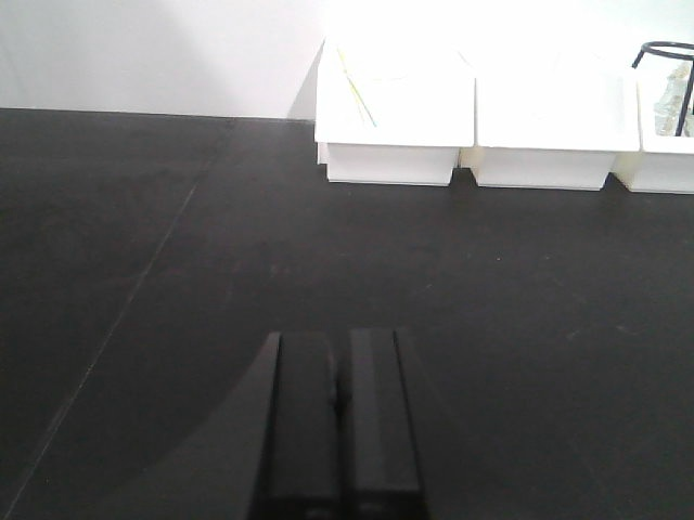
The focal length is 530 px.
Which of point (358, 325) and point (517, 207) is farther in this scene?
point (517, 207)

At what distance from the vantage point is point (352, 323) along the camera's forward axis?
36.9 cm

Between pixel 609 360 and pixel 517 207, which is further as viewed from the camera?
pixel 517 207

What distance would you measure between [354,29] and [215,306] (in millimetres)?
450

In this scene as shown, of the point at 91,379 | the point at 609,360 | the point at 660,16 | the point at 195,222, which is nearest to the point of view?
the point at 91,379

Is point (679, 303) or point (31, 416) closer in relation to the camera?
point (31, 416)

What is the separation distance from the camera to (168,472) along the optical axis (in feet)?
0.224

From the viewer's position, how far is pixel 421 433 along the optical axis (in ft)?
0.262

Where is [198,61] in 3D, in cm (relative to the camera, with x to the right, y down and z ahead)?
(-18.4, -23.2, 71.6)

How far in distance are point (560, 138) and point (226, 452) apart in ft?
1.696

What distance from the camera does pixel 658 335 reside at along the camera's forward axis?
0.372 meters

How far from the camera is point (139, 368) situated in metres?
0.328

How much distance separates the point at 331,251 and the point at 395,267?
0.055 metres

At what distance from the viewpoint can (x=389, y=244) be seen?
18.06 inches

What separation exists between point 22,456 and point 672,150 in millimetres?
571

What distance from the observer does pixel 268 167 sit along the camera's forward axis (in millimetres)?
593

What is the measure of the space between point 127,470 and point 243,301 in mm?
141

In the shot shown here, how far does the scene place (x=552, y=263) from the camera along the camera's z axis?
44.2 centimetres

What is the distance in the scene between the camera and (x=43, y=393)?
0.310 metres

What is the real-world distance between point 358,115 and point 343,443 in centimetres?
53.2

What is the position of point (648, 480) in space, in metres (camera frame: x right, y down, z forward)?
(0.158, 0.124, 0.274)

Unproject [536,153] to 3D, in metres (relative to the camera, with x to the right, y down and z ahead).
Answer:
(0.195, -0.081, 0.531)

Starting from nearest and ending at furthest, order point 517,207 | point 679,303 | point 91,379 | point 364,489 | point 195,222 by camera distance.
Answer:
1. point 364,489
2. point 91,379
3. point 679,303
4. point 195,222
5. point 517,207
